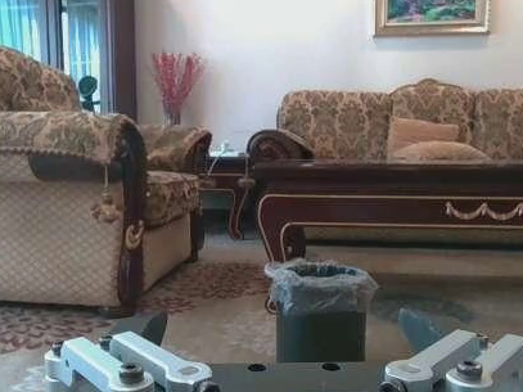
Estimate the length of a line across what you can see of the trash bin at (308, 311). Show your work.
Physical span ≈ 20.0 cm
Opposite edges: (275, 311), (366, 311)
Span in the image = 366 - 275 = 91 px
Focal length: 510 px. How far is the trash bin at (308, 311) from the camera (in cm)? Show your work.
Distance from the camera = focal length * physical span / span in the image = 510 * 20.0 / 91 = 112.1 cm
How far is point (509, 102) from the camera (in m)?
3.206
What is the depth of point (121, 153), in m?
1.559
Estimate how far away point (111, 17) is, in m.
3.427
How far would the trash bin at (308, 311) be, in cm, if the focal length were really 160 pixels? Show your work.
Distance from the camera = focal length * physical span / span in the image = 160 * 20.0 / 91 = 35.2 cm
